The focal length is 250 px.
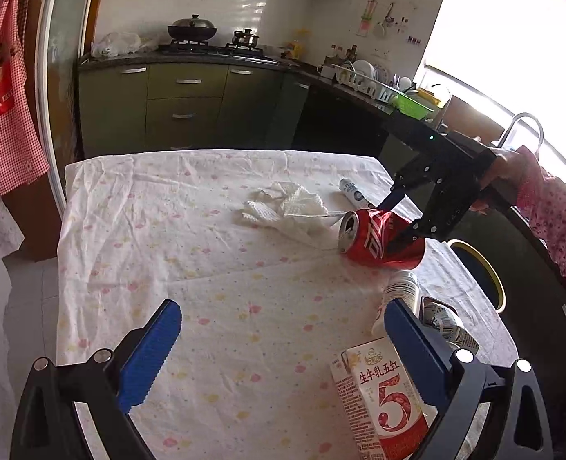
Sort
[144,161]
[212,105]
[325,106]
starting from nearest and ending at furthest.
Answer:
1. [144,161]
2. [325,106]
3. [212,105]

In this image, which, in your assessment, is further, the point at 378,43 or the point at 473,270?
the point at 378,43

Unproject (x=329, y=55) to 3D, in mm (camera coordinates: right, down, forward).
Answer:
(366, -1348, 1578)

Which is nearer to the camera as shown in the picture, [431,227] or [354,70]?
[431,227]

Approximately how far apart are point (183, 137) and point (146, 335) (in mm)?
1555

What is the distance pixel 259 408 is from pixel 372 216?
0.235 metres

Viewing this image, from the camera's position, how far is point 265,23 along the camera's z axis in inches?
58.96

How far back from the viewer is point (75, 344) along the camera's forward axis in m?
0.143

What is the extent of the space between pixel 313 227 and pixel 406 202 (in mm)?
293

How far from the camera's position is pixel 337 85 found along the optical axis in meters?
1.219

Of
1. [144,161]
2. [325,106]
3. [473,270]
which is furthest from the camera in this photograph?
[325,106]

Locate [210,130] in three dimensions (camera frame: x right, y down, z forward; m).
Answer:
(-0.457, -0.633, 1.458)

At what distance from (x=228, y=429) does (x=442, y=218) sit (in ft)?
0.895

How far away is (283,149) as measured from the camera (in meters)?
1.625

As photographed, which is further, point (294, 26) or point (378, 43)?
point (294, 26)

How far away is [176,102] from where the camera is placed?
47.57 inches

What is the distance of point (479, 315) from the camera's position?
11.76 inches

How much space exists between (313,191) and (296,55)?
6.330 feet

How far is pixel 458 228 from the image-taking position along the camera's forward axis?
0.806 m

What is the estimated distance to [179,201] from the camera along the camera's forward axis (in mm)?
309

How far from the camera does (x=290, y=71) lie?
1.374 m

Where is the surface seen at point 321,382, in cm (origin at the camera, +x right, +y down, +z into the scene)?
(3.4, 13.3, 19.0)

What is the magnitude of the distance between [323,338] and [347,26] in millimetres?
2083
